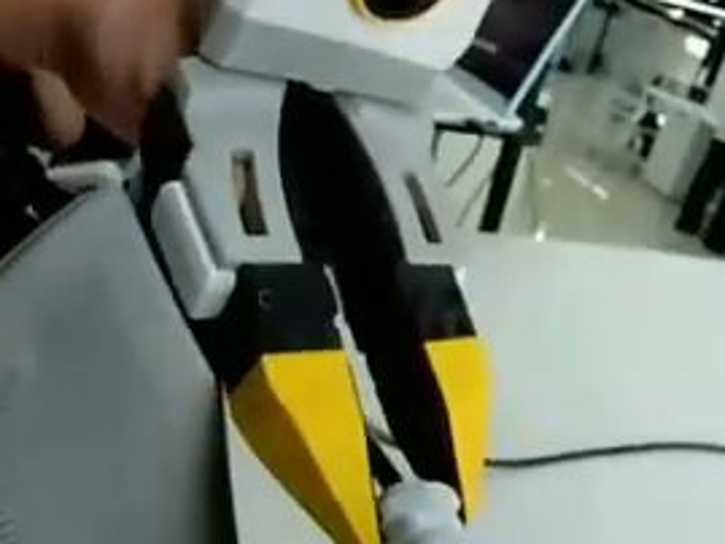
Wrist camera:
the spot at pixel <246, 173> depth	13.9 cm.
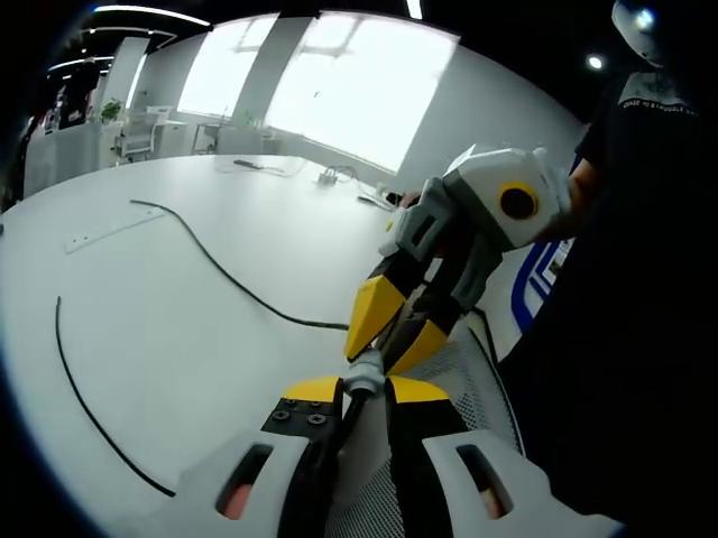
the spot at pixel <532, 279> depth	164.7 cm.
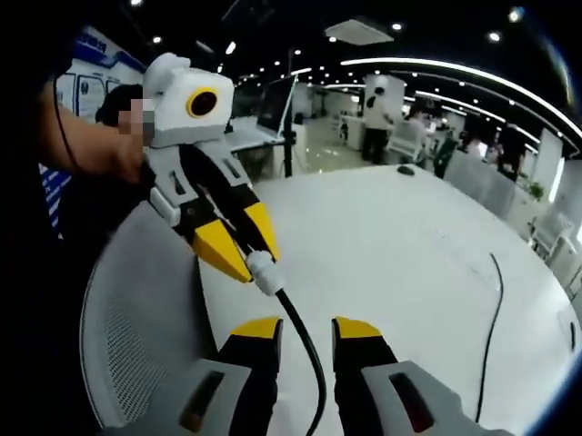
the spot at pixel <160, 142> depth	10.7 cm.
